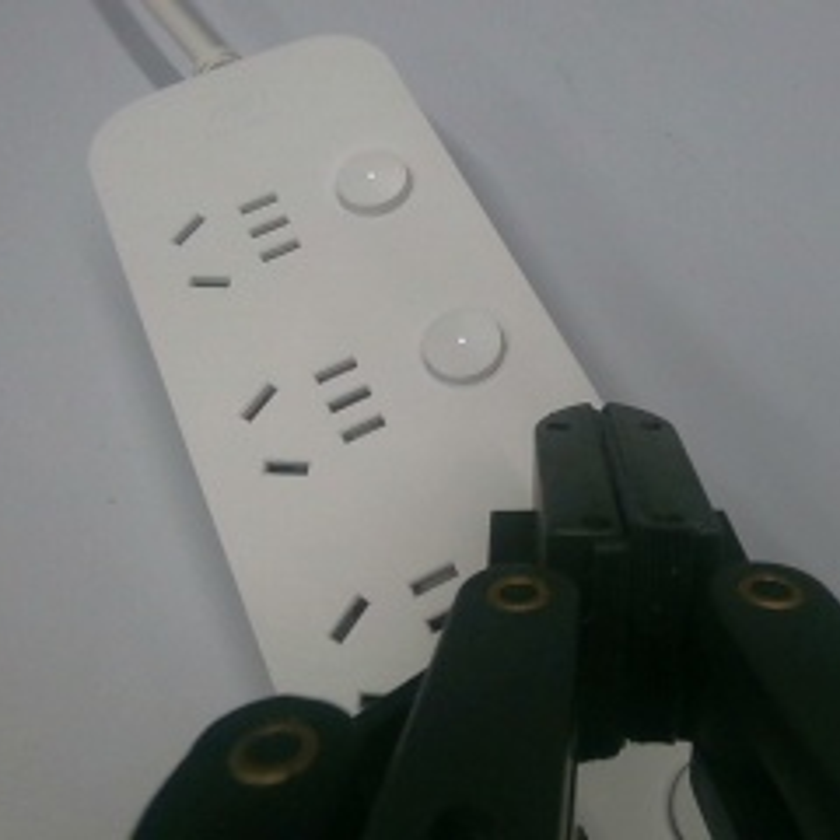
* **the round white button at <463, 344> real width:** 0.6 inches
